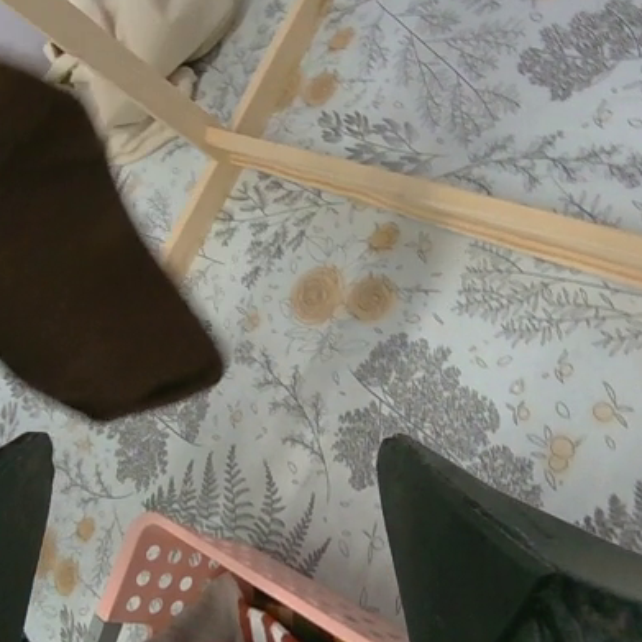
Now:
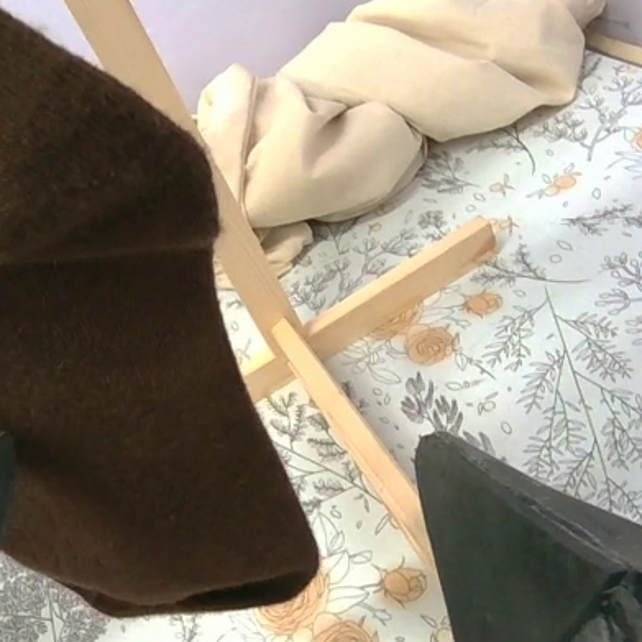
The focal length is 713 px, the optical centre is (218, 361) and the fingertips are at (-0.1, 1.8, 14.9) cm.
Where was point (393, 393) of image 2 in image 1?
[312, 135]
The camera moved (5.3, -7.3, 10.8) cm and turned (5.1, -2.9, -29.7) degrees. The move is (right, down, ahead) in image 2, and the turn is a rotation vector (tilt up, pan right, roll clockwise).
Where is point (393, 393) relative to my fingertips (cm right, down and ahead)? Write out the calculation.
In image 1: (312, 135)
Lens distortion: small
Without the rotation = (312, 135) rotated by (-5.1, 2.9, 29.7) degrees = (428, 282)
Shift in y = 282 - 393 = -111 px
Pixels from centre = 282 - 361 = -79 px
Depth = (focal length · move down - pixels from centre · move ahead) / shift = (713 · (-7.3) - (-79) · 10.8) / (-111) = (-5204.9 - (-853.2)) / (-111) = -4351.7 / (-111) = 39.2 cm
Right of the camera = (x - centre x) · depth / focal length = (393 - 218) · 39.2 / 713 = 9.6 cm
Down from the camera = (y - centre y) · depth / focal length = (393 - 361) · 39.2 / 713 = 1.8 cm
Offset = (right, down, depth) - fingertips = (9.6, 1.8, 39.2) - (-0.1, 1.8, 14.9) = (9.7, 0.0, 24.3) cm
Between the fingers? no
